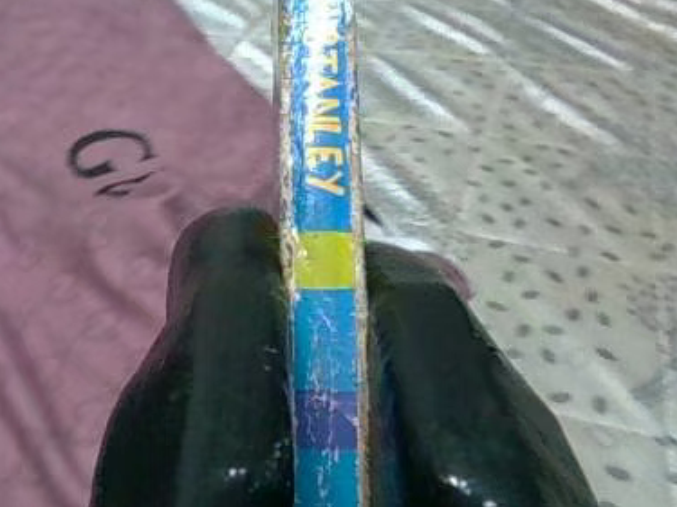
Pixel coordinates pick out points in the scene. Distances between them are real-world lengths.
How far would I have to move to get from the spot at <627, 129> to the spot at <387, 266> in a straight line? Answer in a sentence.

A straight line from the spot at <627, 129> to the spot at <387, 266> would be 16.8in long.

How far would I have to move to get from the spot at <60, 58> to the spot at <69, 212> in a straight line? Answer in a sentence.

A straight line from the spot at <60, 58> to the spot at <69, 212> would be 7.2in long.

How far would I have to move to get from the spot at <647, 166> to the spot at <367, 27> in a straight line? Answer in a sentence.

A straight line from the spot at <647, 166> to the spot at <367, 27> would be 9.4in long.

